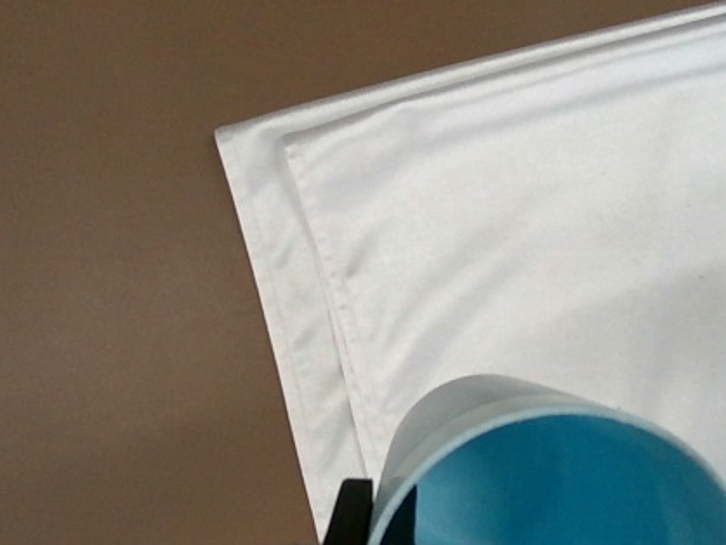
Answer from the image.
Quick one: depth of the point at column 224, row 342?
Around 45.1cm.
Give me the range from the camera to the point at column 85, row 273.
Around 45.8cm.
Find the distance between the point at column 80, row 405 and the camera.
Around 45.7cm.
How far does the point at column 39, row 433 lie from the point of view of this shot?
Around 45.9cm.
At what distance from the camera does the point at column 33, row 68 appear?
Around 46.1cm.
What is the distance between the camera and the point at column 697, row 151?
Around 42.8cm.
